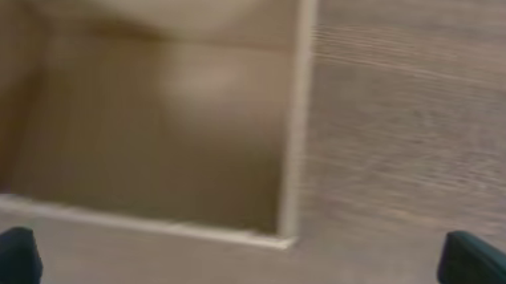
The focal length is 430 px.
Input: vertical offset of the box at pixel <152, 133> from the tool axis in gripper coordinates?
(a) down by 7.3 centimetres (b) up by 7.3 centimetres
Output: a
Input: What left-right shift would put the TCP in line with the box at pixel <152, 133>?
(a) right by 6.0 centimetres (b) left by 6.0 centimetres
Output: b
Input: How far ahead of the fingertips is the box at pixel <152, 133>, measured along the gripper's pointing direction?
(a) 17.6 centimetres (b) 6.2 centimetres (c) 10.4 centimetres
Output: a
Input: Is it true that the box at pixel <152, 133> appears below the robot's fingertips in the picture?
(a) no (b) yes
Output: a
